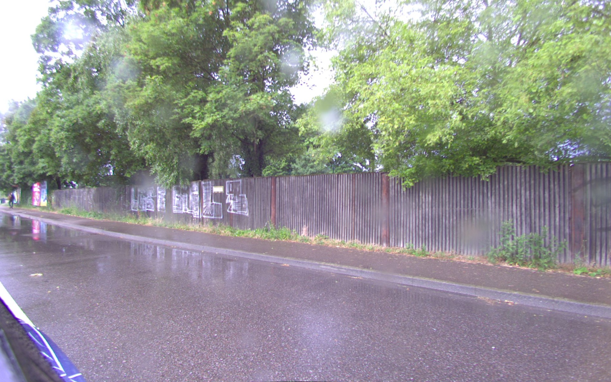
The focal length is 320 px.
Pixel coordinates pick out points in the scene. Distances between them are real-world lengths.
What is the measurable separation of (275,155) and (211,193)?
4.94 m

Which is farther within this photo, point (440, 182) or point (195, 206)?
point (195, 206)

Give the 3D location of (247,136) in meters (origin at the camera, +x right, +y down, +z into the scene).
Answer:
(-2.17, -2.12, 13.00)

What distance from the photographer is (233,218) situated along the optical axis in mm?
12118

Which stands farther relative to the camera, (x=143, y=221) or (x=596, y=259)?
(x=143, y=221)

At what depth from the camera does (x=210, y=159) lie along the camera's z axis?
53.9 feet

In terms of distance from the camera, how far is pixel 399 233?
838cm

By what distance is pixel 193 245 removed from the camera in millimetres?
13761

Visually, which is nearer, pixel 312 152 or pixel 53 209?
pixel 312 152

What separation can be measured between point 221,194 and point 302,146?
4733 mm

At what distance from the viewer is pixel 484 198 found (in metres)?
7.24

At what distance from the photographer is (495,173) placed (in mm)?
6804

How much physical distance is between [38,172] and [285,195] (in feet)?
85.3

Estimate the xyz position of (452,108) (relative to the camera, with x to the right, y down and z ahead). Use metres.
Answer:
(2.59, -1.36, 5.45)

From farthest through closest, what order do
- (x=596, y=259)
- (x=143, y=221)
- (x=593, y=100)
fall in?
(x=143, y=221) → (x=596, y=259) → (x=593, y=100)

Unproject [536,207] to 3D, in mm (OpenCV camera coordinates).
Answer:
(4950, 347, 6663)

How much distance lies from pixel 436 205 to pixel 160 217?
41.9 feet

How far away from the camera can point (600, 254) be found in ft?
19.9

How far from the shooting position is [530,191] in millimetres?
6733

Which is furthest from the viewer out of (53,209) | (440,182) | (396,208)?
(53,209)

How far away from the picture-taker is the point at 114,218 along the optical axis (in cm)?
1775

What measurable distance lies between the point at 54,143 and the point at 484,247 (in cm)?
1825

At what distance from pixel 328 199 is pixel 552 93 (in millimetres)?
5958
